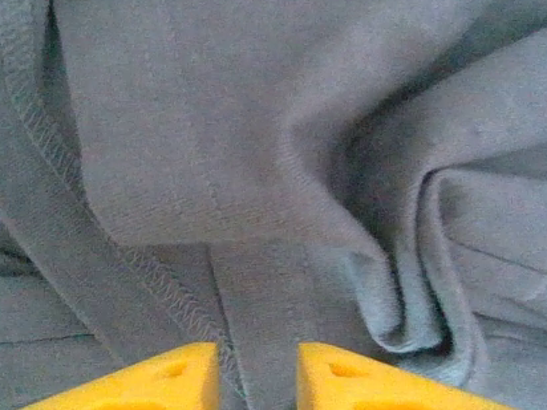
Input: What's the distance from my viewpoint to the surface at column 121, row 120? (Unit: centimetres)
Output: about 11.4cm
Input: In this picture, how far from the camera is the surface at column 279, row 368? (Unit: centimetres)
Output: about 13.3cm
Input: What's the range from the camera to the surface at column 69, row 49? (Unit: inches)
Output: about 4.4in
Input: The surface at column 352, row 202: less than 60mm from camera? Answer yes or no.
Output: no
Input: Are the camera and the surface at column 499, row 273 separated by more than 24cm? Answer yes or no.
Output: no
